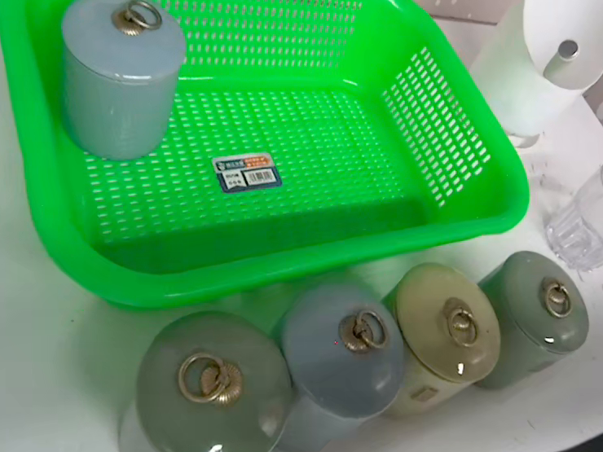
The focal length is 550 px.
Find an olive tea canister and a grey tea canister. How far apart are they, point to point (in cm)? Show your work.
Olive tea canister: pixel (206, 416), depth: about 26.2 cm
Grey tea canister: pixel (125, 43), depth: about 36.1 cm
Gap in the image plane: about 21.0 cm
Depth gap = 36.1 - 26.2 = 9.9 cm
Total distance = sqrt(gap in the image plane^2 + depth gap^2) = sqrt(21.0^2 + 9.9^2) = 23.2 cm
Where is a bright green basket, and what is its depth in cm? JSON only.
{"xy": [325, 80], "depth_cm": 56.8}
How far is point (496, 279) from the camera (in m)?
0.416
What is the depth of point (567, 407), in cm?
48.3
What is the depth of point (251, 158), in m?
0.475
